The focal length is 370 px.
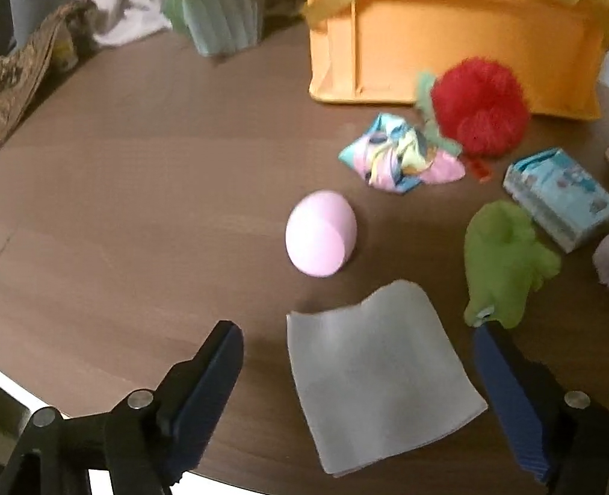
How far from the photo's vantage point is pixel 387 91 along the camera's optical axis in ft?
0.961

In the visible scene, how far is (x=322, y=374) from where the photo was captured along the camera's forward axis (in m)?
0.166

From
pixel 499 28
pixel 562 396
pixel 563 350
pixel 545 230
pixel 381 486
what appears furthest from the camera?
pixel 499 28

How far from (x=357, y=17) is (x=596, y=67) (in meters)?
0.221

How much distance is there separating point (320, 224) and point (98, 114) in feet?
1.178

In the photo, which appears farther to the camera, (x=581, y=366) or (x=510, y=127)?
(x=510, y=127)

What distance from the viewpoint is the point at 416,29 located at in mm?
246

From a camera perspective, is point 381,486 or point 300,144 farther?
point 300,144

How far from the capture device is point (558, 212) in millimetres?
183

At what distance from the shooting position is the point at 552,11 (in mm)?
197

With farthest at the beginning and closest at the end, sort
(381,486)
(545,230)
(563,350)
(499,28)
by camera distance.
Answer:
1. (499,28)
2. (545,230)
3. (563,350)
4. (381,486)

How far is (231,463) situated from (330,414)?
52mm

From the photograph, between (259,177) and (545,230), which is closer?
(545,230)

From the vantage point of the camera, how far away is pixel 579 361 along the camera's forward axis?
14.7 centimetres

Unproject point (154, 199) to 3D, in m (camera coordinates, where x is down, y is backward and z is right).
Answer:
(-0.034, -0.262, -0.114)

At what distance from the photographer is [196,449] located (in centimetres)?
7.7

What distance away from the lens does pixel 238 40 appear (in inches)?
16.69

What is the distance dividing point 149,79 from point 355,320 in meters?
0.421

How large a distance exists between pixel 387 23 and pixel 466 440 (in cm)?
28.5

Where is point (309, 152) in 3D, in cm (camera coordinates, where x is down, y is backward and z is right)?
(-7.2, -27.4, 0.3)

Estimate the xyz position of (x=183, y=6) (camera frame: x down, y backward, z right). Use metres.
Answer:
(-0.242, -0.308, -0.135)

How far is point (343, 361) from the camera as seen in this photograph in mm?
169

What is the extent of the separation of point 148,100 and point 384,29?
10.80 inches
